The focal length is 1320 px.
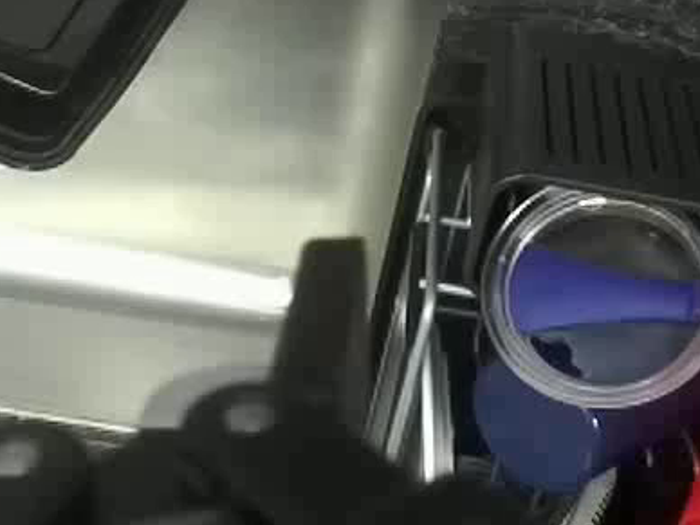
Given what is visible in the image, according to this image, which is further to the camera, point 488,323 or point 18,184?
point 18,184

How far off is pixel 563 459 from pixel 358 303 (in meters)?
0.41

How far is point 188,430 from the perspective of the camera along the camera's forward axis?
0.385ft

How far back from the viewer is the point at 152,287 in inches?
34.88

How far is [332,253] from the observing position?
0.505 ft

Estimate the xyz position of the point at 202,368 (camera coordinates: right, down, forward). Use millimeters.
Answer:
(-89, 65, 847)

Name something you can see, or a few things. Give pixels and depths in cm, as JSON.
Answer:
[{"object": "stainless-steel sink", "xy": [273, 33], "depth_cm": 77.8}, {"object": "black container", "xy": [128, 24], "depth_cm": 74.7}]

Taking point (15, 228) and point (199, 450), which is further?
point (15, 228)

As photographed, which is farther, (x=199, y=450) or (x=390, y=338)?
(x=390, y=338)

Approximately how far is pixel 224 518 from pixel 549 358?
0.41 metres

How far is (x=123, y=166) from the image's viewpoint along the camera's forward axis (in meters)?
0.85

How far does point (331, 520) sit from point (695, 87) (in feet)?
1.58

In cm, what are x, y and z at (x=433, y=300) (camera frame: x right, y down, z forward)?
(3.4, 1.5, 52.5)

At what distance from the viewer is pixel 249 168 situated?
0.85m

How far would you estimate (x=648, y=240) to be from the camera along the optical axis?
0.48m

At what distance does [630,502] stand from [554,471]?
0.126ft

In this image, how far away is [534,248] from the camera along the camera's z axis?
0.49 meters

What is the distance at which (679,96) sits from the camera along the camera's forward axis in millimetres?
537
